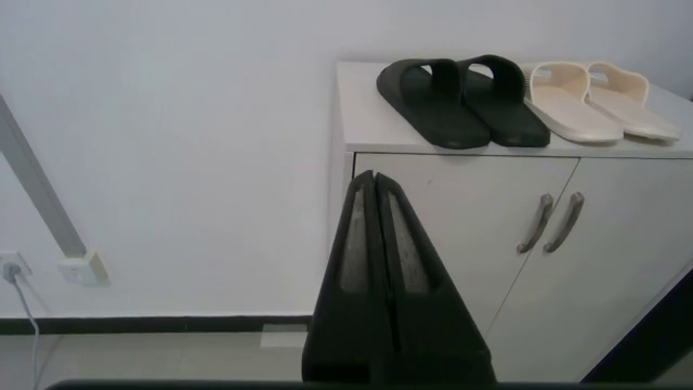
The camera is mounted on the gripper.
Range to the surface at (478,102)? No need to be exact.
0.44 metres
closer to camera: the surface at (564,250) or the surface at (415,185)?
The surface at (415,185)
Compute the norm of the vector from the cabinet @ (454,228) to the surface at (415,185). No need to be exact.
0.09 metres
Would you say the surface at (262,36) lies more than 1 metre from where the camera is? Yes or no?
No
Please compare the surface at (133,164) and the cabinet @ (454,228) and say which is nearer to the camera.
The cabinet @ (454,228)
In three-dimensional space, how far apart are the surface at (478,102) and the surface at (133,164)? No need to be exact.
0.64 metres
